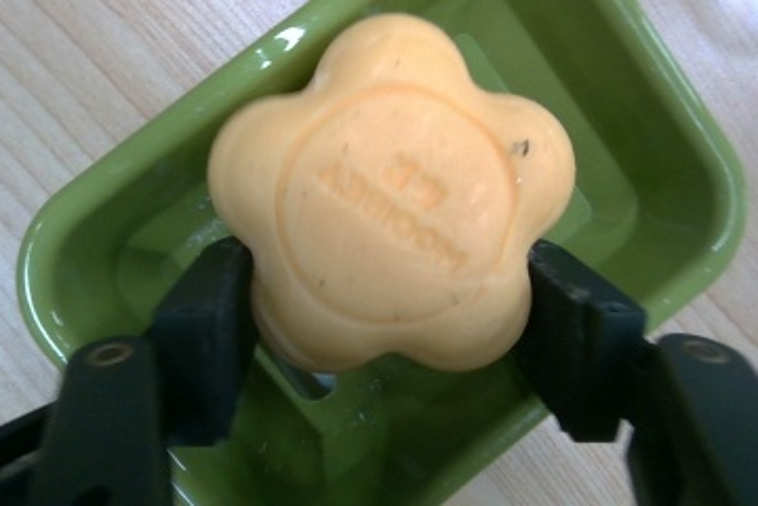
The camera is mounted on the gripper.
[request] How wide does the flower-shaped orange soap measure?
(A) 1 centimetre (B) 3 centimetres (C) 2 centimetres (D) 6 centimetres
[reply] (D)
[request] Which of the two, the green dish or the flower-shaped orange soap, is further from the camera?
(A) the flower-shaped orange soap (B) the green dish
[reply] (B)
